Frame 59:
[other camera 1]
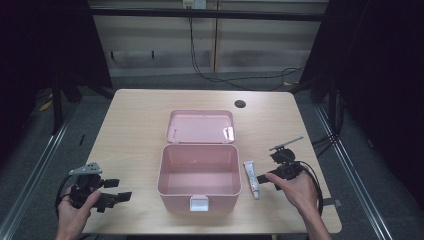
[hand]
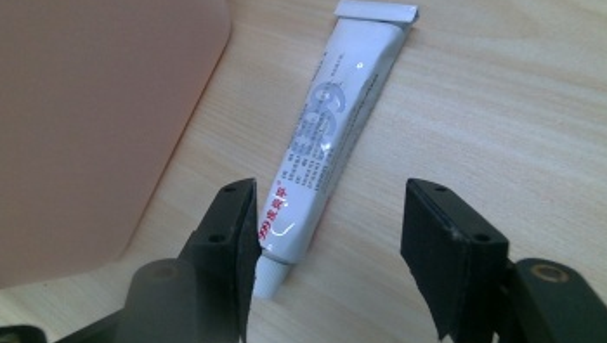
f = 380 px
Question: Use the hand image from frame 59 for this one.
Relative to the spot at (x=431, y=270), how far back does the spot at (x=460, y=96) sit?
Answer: 7.0cm

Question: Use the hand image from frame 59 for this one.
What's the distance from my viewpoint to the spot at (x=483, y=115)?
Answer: 15.0cm

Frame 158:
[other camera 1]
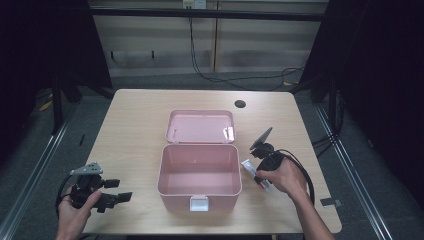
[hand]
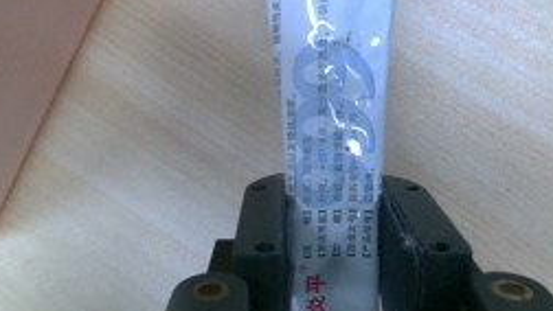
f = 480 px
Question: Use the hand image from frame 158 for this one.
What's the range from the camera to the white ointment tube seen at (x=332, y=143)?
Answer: 9.1cm

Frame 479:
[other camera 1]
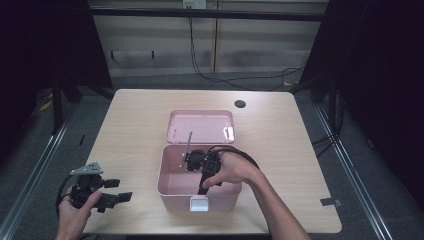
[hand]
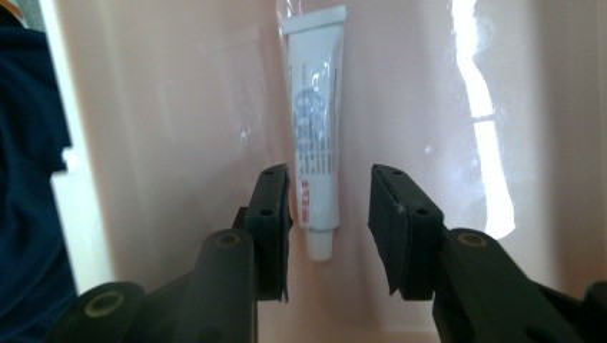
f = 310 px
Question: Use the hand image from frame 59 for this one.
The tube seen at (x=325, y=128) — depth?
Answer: 15.0cm

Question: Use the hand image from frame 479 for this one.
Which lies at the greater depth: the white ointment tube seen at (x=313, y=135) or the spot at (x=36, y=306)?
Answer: the spot at (x=36, y=306)

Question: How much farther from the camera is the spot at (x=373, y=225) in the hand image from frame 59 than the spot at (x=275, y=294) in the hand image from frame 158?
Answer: 8.1cm

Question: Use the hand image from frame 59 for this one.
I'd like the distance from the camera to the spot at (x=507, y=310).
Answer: 6.9cm

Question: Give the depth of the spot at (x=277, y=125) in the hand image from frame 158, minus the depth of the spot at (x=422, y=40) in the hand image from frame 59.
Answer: -2.5cm

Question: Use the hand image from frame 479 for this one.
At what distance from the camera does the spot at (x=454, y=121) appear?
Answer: 15.6cm

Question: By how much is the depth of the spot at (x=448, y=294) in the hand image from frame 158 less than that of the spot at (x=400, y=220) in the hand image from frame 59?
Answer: 8.0cm

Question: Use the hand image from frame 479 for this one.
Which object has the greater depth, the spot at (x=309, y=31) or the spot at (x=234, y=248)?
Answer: the spot at (x=309, y=31)

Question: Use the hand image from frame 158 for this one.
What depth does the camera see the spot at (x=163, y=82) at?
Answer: 13.7cm

